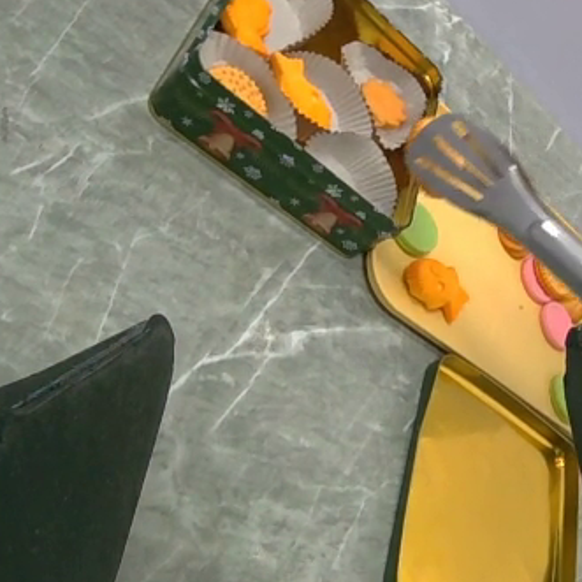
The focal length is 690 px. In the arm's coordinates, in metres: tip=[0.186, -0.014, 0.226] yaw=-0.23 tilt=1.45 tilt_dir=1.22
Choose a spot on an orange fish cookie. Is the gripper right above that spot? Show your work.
Orange fish cookie: at (433, 282)
Where the gripper would land: (4, 480)
Gap right in the image ~ 0.242 m
Gap up in the image ~ 0.177 m
Image right, in the arm's axes = (cos(yaw), sin(yaw)) = (cos(-0.23), sin(-0.23)) = (0.974, -0.228)
Image up, in the arm's axes = (-sin(yaw), cos(yaw)) = (0.228, 0.974)
Move = gap right * image right + gap up * image up = 0.242 * (0.974, -0.228) + 0.177 * (0.228, 0.974) = (0.276, 0.117) m
Target = tip + move = (0.186, -0.014) + (0.276, 0.117) = (0.462, 0.103) m
Length of the move = sqrt(0.276**2 + 0.117**2) = 0.300 m
Lined up (within 0.02 m)? 0.300 >= 0.02, so no
